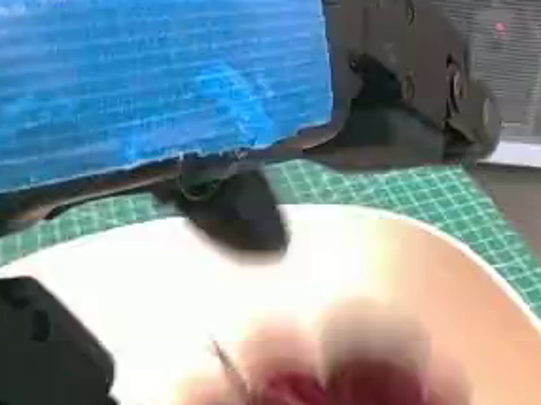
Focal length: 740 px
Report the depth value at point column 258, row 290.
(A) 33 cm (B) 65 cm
(A) 33 cm
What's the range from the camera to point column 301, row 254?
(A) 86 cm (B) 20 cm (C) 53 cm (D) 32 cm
(D) 32 cm
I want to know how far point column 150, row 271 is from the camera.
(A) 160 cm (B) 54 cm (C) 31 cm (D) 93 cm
(C) 31 cm
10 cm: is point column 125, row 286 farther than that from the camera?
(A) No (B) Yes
(B) Yes
